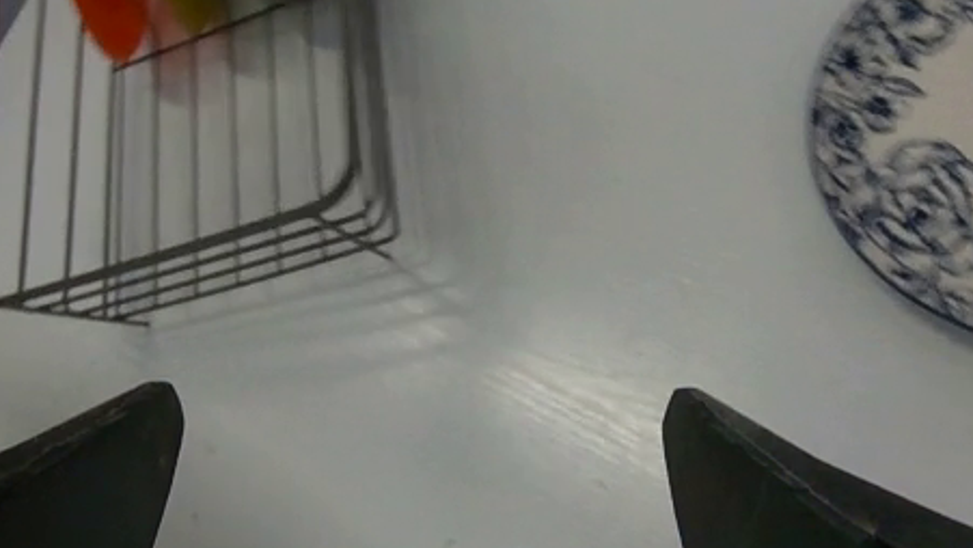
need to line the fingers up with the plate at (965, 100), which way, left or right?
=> Right!
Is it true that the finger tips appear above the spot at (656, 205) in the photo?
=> No.
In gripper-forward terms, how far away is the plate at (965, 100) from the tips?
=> That'd be 24 cm.
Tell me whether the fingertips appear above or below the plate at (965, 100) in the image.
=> The fingertips appear below the plate at (965, 100) in the image.
